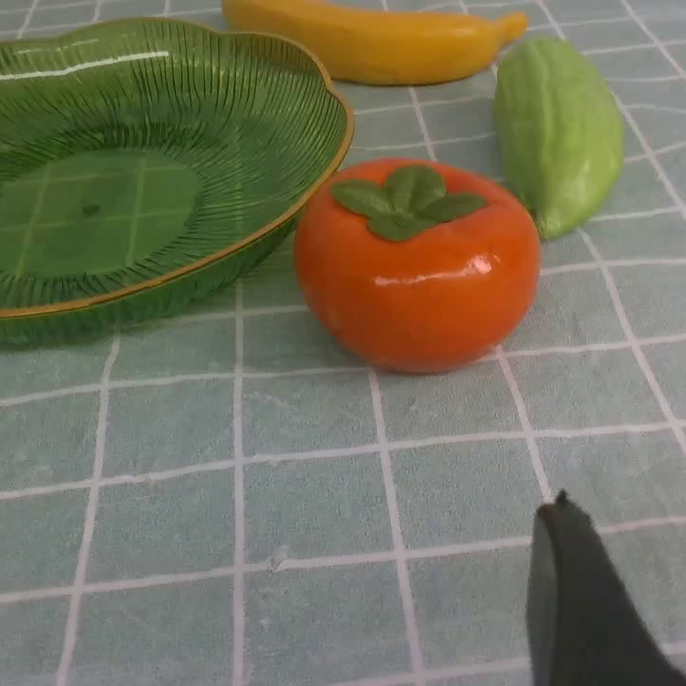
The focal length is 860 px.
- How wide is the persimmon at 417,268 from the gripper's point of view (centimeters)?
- 8.4 cm.
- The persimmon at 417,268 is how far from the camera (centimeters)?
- 27.3 cm.
